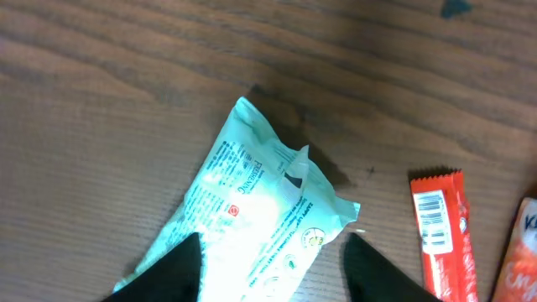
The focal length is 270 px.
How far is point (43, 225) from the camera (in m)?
0.16
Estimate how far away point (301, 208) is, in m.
0.13
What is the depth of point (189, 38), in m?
0.15
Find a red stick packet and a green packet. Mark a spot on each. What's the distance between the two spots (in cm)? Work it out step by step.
Red stick packet: pixel (440, 204), depth ~ 14.4 cm
Green packet: pixel (262, 206), depth ~ 13.1 cm
Offset across the image ~ 9.5 cm
Depth offset = 14.4 - 13.1 = 1.3 cm
Straight-line distance = sqrt(offset across the image**2 + depth offset**2) = sqrt(9.5**2 + 1.3**2) = 9.6 cm
